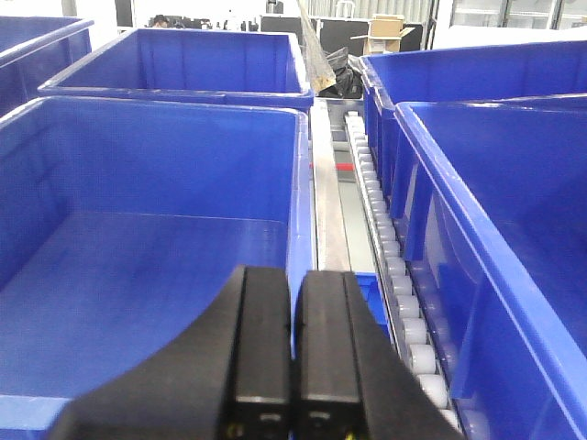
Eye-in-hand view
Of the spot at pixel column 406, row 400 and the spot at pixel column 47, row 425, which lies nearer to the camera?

The spot at pixel column 406, row 400 is closest.

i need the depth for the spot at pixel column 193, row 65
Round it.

Estimated at 1.01 m.

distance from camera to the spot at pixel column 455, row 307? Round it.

Roughly 0.40 m from the viewpoint.

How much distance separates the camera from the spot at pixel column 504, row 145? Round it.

The spot at pixel column 504, row 145 sits about 0.60 m away.

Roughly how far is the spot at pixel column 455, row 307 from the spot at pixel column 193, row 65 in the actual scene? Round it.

0.80 m or so.

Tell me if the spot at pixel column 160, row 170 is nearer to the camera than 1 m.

Yes.

